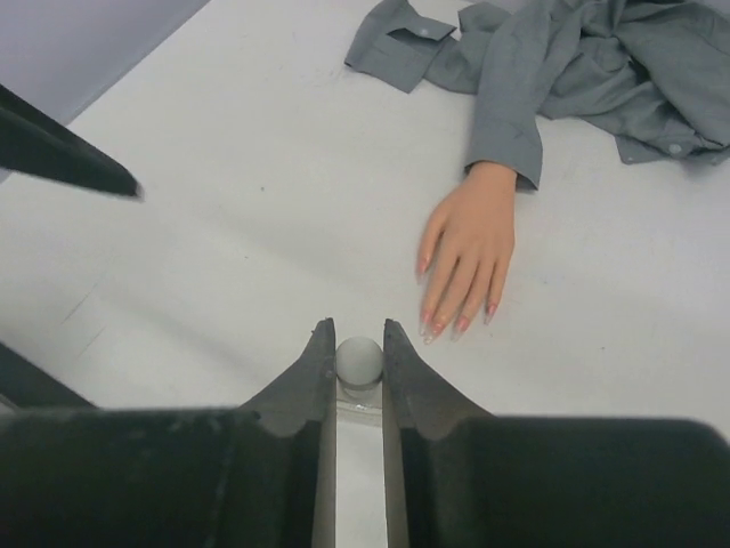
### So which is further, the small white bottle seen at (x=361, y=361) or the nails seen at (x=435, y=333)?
The nails, by depth.

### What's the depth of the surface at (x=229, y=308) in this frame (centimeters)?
The depth is 43.4 cm.

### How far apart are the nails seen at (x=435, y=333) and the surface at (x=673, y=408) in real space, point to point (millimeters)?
The distance is about 208 mm.

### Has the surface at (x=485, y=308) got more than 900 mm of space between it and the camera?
Nope

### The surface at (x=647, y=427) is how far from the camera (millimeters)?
Looks like 34 mm.

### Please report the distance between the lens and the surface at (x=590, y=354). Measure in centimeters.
39.6 cm.

